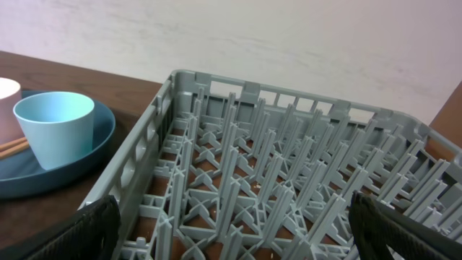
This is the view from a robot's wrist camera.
Aligning the TCP with the grey rack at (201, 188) requires a shift to the left.
The light blue cup lies roughly 308 mm from the fingertips.
Measured along the approach axis, the fingertips are short of the grey rack by 182 mm.
